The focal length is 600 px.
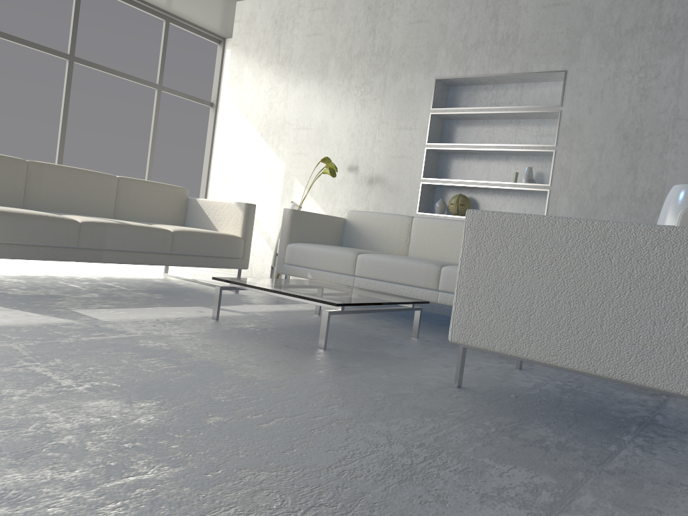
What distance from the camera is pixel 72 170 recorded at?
3.54 m

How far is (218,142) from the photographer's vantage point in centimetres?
674

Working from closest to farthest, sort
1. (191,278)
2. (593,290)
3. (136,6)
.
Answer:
(593,290)
(191,278)
(136,6)

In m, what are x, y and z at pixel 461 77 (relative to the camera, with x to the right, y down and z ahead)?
(0.83, -1.26, 4.17)

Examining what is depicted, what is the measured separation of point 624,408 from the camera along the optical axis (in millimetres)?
2005

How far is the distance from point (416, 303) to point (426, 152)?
1.78 metres

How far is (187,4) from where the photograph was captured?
19.0ft

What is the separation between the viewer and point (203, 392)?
1.57 m

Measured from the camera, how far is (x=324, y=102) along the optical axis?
489cm

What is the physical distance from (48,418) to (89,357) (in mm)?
547

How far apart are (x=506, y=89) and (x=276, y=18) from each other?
2234 millimetres

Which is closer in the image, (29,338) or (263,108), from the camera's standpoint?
(29,338)

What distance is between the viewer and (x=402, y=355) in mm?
2458

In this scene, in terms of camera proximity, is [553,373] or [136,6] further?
[136,6]

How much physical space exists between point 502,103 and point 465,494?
356 centimetres

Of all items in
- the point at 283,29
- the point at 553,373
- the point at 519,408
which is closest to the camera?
the point at 519,408

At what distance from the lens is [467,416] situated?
1659 mm

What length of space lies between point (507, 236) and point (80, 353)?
1352mm

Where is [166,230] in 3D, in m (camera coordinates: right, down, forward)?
(-1.02, -0.16, 3.42)

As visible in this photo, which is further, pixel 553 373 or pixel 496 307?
pixel 553 373

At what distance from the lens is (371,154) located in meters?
4.59

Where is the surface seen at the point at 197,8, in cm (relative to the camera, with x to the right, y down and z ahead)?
(-144, -246, 588)

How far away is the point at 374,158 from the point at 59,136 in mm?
2973
